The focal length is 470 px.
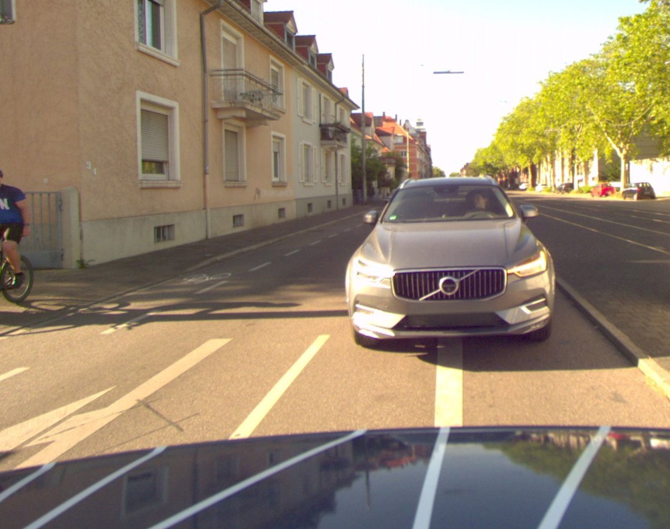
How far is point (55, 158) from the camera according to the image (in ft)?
34.6

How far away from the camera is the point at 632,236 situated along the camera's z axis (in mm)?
11319

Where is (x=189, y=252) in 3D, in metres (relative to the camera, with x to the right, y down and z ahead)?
(-3.50, -0.39, 13.39)

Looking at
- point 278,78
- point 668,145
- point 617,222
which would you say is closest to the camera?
point 617,222

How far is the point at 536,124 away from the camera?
6629cm

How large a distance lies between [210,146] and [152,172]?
2420 mm

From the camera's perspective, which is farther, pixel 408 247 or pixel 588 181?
pixel 588 181

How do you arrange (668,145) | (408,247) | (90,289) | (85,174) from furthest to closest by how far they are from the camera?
(668,145)
(85,174)
(90,289)
(408,247)

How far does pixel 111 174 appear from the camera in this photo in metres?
11.4

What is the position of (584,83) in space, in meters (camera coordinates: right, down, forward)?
(21.32, -15.30, 35.50)

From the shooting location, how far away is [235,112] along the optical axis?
1539cm

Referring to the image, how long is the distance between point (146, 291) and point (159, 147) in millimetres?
5298

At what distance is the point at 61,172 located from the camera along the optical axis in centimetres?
1058

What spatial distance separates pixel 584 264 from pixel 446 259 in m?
5.39

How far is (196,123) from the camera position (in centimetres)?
1450

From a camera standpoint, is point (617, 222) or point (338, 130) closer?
point (617, 222)

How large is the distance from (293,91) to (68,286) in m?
15.2

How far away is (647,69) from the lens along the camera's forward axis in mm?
24462

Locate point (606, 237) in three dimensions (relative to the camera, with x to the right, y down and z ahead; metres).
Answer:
(7.30, -0.62, 11.55)

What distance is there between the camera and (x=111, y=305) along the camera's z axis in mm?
8571

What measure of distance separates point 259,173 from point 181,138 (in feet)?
17.0

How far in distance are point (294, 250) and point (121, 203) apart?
4.17 metres

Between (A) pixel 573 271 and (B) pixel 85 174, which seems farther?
(B) pixel 85 174
